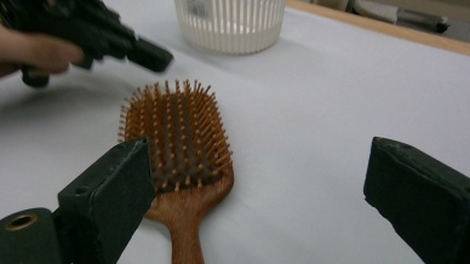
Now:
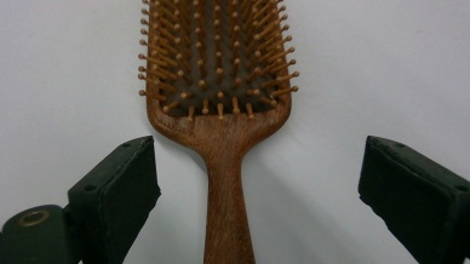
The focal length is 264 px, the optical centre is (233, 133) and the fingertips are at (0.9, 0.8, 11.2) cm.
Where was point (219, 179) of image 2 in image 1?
[179, 239]
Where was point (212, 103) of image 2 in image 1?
[171, 182]
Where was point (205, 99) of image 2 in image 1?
[165, 180]
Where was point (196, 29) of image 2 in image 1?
[155, 132]
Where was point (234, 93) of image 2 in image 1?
[187, 173]
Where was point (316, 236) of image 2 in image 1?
out of view
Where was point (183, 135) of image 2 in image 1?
[150, 210]
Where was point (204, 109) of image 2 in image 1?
[163, 184]
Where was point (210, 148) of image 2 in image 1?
[171, 216]
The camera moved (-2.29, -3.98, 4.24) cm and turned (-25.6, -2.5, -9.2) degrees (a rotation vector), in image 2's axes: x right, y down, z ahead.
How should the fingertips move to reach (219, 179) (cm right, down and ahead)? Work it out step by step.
Same point in image 1: (179, 239)
Lens distortion: small
With the camera's turn undone = (179, 239) rotated by (25.6, 2.5, 9.2) degrees = (188, 108)
Parallax in y = 108 - 179 = -71 px
Pixels from centre = 108 - 133 = -25 px
Depth = (focal length × move down - pixels from centre × move ahead) / parallax = (264 × (-3.98) - (-25) × 4.24) / (-71) = (-1050.72 - (-106)) / (-71) = -944.72 / (-71) = 13.3 cm
Right of the camera = (x - centre x) × depth / focal length = (219 - 233) × 13.3 / 264 = -0.7 cm
Down from the camera = (y - centre y) × depth / focal length = (179 - 133) × 13.3 / 264 = 2.3 cm
Offset = (right, down, depth) - fingertips = (-0.7, 2.3, 13.3) - (0.9, 0.8, 11.2) = (-1.6, 1.5, 2.1) cm
If I closed now, would that point be between the fingertips? no
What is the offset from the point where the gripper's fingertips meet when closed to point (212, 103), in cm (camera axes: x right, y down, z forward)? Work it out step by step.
Same point in image 1: (171, 182)
Lens distortion: small
With the camera's turn undone = (171, 182) rotated by (25.6, 2.5, 9.2) degrees = (184, 52)
Parallax in y = 52 - 103 = -51 px
Pixels from centre = 52 - 133 = -81 px
Depth = (focal length × move down - pixels from centre × move ahead) / parallax = (264 × (-3.98) - (-81) × 4.24) / (-51) = (-1050.72 - (-343.44)) / (-51) = -707.28 / (-51) = 13.9 cm
Right of the camera = (x - centre x) × depth / focal length = (212 - 233) × 13.9 / 264 = -1.1 cm
Down from the camera = (y - centre y) × depth / focal length = (103 - 133) × 13.9 / 264 = -1.6 cm
Offset = (right, down, depth) - fingertips = (-1.1, -1.6, 13.9) - (0.9, 0.8, 11.2) = (-2.0, -2.4, 2.7) cm
If I closed now, would that point be between the fingertips? no
